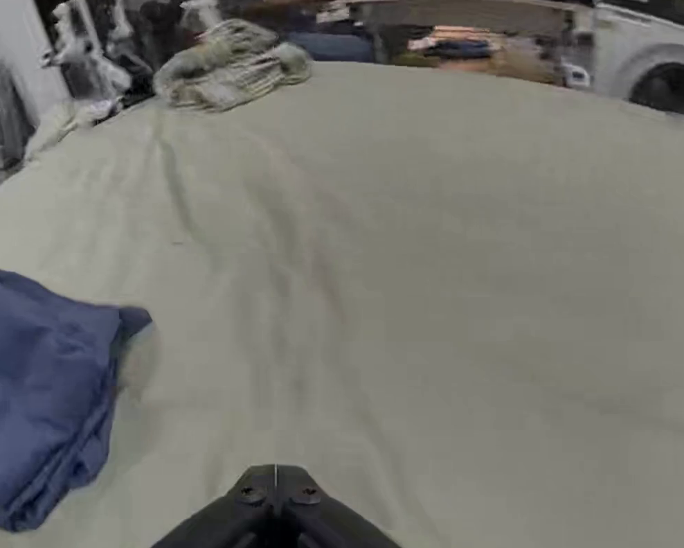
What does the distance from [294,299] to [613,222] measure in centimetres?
30.6

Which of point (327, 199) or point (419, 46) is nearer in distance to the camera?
point (327, 199)

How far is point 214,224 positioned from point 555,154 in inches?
16.18

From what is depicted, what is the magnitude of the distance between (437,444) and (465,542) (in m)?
0.053

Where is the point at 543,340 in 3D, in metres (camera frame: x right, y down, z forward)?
(0.129, 0.040, 0.230)

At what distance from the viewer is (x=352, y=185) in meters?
0.395

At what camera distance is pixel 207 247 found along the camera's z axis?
0.334 meters

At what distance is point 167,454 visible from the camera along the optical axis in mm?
188

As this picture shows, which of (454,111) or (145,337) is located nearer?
(145,337)

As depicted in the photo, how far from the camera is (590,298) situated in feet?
0.832

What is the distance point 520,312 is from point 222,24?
3.028ft

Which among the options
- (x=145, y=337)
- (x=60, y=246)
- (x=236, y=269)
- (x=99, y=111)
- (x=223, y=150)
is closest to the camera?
(x=145, y=337)

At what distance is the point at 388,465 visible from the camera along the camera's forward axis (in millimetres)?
180

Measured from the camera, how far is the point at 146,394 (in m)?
0.219

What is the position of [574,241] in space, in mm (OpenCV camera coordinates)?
(199, -29, 303)

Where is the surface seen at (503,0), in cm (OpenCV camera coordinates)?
(53.2, -83.5, 97.9)

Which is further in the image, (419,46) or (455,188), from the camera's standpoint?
(419,46)

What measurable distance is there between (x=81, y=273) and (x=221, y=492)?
0.891 feet

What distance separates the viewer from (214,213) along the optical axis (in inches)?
14.91

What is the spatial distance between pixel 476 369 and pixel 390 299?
0.077m

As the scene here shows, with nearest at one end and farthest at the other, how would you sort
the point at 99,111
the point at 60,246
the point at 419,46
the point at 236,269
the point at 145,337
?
the point at 145,337
the point at 236,269
the point at 60,246
the point at 419,46
the point at 99,111

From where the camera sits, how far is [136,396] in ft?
0.714

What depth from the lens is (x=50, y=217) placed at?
0.436 m
